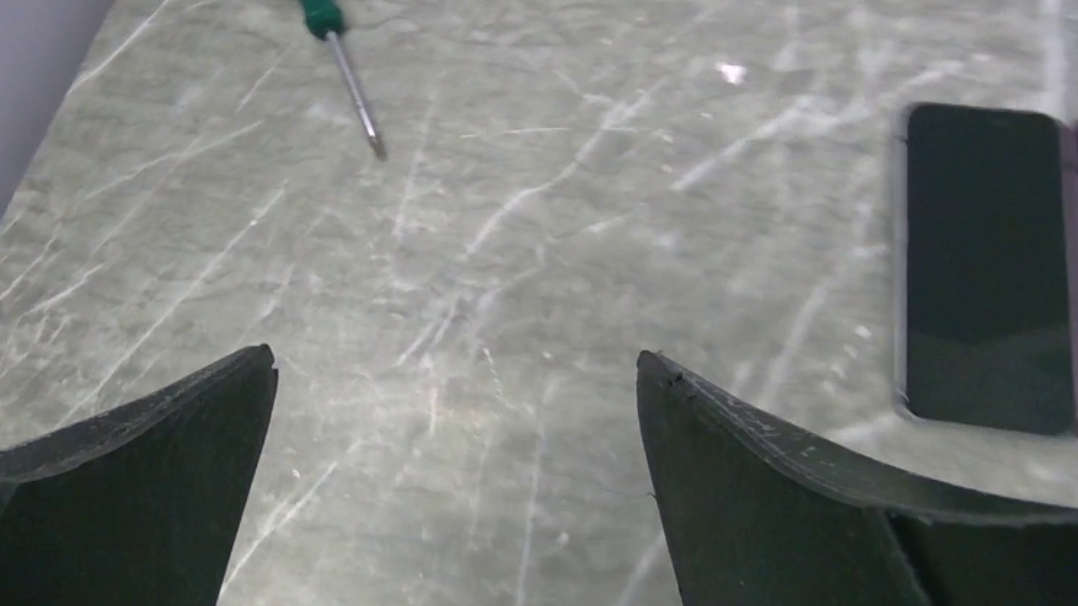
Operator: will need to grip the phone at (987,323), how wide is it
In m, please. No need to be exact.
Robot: 0.07 m.
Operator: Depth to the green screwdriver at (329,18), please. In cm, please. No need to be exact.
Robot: 31 cm.
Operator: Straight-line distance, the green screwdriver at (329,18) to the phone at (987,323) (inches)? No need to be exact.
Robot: 13 in.
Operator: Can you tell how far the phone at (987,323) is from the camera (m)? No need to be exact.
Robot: 0.26 m.
